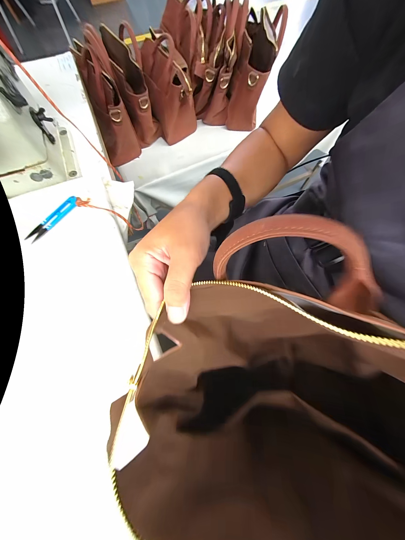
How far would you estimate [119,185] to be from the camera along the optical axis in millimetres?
371

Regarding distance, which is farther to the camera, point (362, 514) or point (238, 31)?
point (238, 31)

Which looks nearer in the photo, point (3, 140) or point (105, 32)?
point (3, 140)

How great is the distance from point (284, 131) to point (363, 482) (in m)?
0.371

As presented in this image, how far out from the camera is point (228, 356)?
195 mm

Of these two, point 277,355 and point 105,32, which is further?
point 105,32

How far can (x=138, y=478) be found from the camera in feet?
0.384

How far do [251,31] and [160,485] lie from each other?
1.068m

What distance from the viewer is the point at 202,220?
18.5 centimetres

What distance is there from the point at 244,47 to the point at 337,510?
34.49 inches

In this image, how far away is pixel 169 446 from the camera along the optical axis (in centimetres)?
13.9

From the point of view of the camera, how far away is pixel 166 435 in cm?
14.5

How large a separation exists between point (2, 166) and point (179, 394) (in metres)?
0.416

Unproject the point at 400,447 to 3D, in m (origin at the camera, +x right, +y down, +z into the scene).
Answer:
(0.158, 0.142, 0.150)

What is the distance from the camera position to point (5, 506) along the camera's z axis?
0.860 metres

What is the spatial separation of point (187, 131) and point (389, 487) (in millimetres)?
843

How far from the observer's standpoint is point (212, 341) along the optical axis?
0.185m

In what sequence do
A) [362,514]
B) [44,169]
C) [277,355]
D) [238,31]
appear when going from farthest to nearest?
1. [238,31]
2. [44,169]
3. [277,355]
4. [362,514]

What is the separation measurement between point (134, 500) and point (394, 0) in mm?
361

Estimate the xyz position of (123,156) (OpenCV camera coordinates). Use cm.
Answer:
(-26.2, -37.5, 62.2)

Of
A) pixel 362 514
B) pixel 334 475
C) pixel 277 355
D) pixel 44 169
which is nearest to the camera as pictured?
pixel 362 514

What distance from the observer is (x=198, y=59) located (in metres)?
0.538

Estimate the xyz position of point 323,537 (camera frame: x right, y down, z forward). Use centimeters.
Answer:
(6.4, 14.2, 10.0)
